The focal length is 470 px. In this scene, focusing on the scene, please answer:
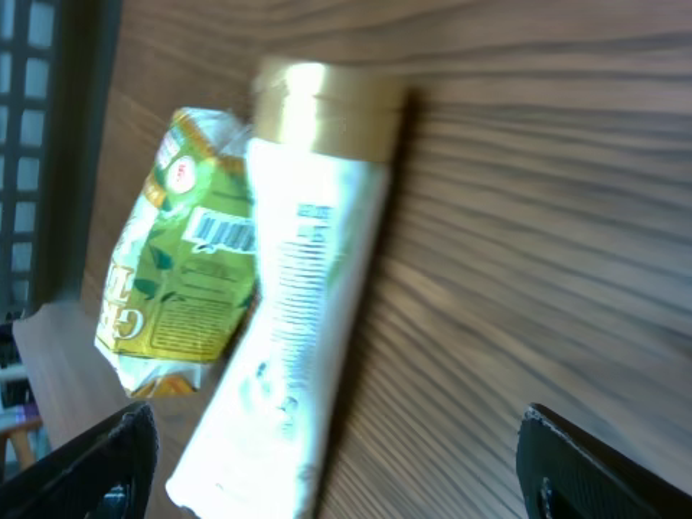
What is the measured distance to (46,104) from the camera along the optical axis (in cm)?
33.7

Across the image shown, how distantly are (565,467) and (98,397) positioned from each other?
413 mm

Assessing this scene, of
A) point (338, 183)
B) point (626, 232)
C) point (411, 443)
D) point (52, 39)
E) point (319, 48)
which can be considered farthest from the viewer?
point (52, 39)

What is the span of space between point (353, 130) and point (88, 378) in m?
0.387

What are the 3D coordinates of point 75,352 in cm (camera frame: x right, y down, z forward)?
(-26.0, 9.0, 44.2)

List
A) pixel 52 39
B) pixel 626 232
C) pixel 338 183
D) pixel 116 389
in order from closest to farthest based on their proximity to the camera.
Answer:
pixel 626 232, pixel 338 183, pixel 52 39, pixel 116 389

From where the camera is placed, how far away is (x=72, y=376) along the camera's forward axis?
1.474 feet

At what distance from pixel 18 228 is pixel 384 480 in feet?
1.145

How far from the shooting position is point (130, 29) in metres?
0.336

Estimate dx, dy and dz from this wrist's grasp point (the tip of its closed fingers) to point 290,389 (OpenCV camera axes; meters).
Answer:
(-0.016, 0.010, 0.064)

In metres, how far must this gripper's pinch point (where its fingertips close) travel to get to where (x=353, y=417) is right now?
0.093

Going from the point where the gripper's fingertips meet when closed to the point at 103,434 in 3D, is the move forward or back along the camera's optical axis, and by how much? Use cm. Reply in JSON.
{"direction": "back", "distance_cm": 1.8}

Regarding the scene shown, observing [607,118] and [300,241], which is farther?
[300,241]

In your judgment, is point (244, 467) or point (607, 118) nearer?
point (607, 118)

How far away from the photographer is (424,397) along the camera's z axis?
0.526 ft

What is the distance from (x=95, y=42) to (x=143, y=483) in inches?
14.33

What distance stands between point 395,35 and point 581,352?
0.399ft

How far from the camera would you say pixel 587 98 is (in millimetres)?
123

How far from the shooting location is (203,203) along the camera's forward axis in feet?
0.610

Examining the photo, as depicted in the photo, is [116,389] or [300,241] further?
[116,389]

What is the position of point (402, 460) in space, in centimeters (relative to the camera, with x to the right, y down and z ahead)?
(2.0, 7.2, 16.8)

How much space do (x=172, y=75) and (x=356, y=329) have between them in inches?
8.34

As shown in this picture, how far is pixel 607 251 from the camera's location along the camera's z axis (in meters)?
0.121

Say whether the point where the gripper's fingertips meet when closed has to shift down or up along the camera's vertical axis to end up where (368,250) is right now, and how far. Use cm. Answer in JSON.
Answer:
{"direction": "up", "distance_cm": 3.8}

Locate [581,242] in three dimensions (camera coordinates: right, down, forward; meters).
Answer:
(0.063, -0.004, 0.125)

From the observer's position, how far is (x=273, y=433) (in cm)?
16.4

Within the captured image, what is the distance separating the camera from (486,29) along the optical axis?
14.3 centimetres
